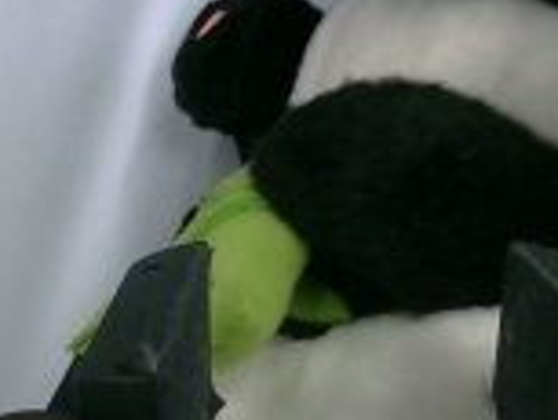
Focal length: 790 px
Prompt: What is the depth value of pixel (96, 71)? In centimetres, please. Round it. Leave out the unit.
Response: 27

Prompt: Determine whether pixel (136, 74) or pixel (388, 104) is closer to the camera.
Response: pixel (388, 104)

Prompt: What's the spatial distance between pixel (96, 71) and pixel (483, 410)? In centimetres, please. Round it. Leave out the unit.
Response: 20

